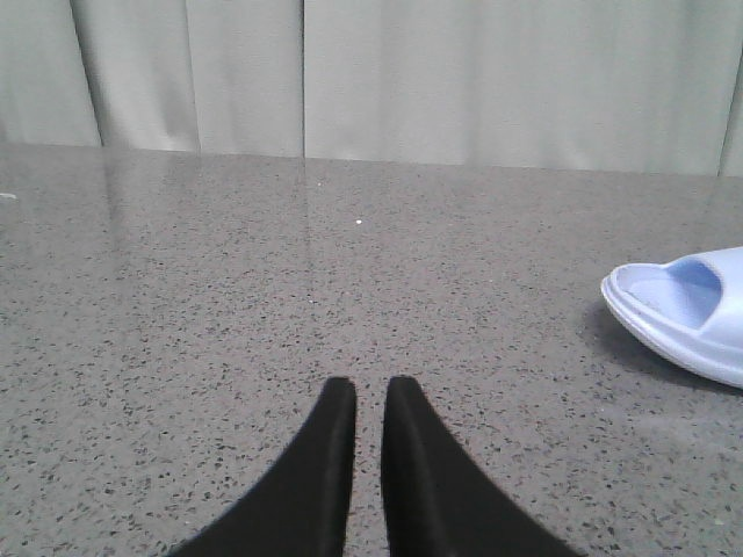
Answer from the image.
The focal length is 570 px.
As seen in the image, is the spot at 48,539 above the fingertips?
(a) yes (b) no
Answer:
(b) no
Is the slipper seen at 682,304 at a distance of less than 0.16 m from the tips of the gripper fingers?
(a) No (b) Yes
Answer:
(a) No
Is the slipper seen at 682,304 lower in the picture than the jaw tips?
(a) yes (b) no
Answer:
(b) no
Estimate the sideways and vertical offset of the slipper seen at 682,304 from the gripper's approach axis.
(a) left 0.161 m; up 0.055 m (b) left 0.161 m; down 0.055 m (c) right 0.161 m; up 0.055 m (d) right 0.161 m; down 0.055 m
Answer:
(d) right 0.161 m; down 0.055 m
